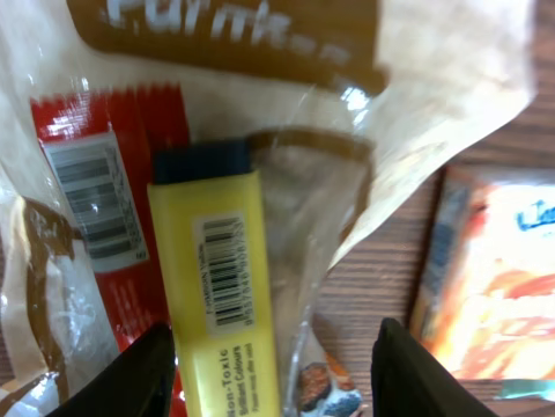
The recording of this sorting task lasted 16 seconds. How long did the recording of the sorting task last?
16 seconds.
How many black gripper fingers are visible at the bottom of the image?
Two gripper fingers.
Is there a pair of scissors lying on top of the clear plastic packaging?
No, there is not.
Quick check: fingertips to the dark cap seen at (201, 162), along the approach axis, how far (centimeters)? A rough figure will do.
The fingertips would draw level with the dark cap seen at (201, 162) after a forward move of 1 cm.
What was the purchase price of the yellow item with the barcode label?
The price of the yellow item cannot be determined from the photo.
